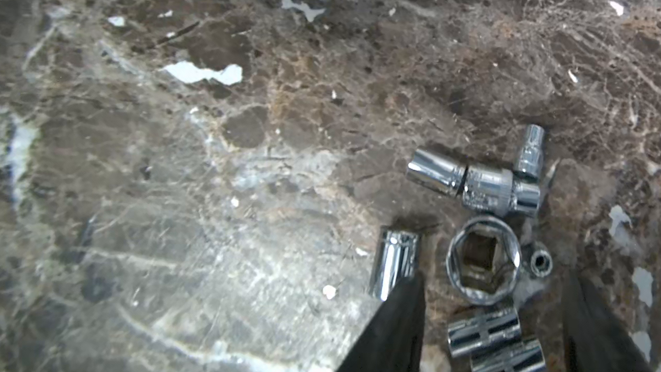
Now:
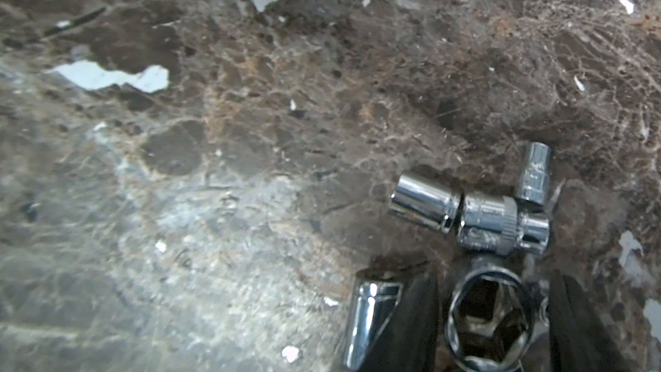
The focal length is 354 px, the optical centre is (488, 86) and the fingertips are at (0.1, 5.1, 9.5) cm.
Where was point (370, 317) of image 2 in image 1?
[391, 258]
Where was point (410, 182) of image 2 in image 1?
[423, 154]
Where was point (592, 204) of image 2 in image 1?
[584, 180]
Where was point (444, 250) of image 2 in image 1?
[454, 214]
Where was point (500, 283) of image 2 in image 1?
[497, 235]
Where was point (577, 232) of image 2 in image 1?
[570, 204]
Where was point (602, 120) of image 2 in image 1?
[594, 108]
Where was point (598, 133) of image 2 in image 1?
[590, 119]
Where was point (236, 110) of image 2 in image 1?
[291, 98]
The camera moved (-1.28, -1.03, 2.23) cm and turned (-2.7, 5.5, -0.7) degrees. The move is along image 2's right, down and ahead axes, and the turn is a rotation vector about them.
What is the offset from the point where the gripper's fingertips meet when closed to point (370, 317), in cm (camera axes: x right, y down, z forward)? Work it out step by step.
Same point in image 1: (391, 258)
Lens distortion: small
Without the rotation = (391, 258) rotated by (2.7, -5.5, 0.7) degrees = (354, 241)
Disparity in y = 241 - 317 = -76 px
Pixels from centre = 241 - 86 = 155 px
Depth = (focal length * move down - pixels from centre * move ahead) / disparity = (354 * (-1.03) - 155 * 2.23) / (-76) = (-364.62 - 345.65) / (-76) = -710.27 / (-76) = 9.3 cm
Right of the camera ≈ -3.1 cm
Down from the camera ≈ 5.7 cm
From the fingertips = (right, down, depth) - fingertips = (-3.1, 5.7, 9.3) - (0.1, 5.1, 9.5) = (-3.2, 0.6, -0.2) cm
Would closing now pinch that exact spot? maybe
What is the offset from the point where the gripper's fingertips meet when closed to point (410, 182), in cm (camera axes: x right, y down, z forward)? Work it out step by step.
Same point in image 1: (423, 154)
Lens distortion: small
Without the rotation = (423, 154) rotated by (2.7, -5.5, 0.7) degrees = (387, 137)
Disparity in y = 137 - 182 = -45 px
Pixels from centre = 137 - 86 = 51 px
Depth = (focal length * move down - pixels from centre * move ahead) / disparity = (354 * (-1.03) - 51 * 2.23) / (-45) = (-364.62 - 113.73) / (-45) = -478.35 / (-45) = 10.6 cm
Right of the camera ≈ -2.4 cm
Down from the camera ≈ 2.7 cm
From the fingertips = (right, down, depth) - fingertips = (-2.4, 2.7, 10.6) - (0.1, 5.1, 9.5) = (-2.5, -2.4, 1.1) cm
Would closing now pinch that exact spot? no
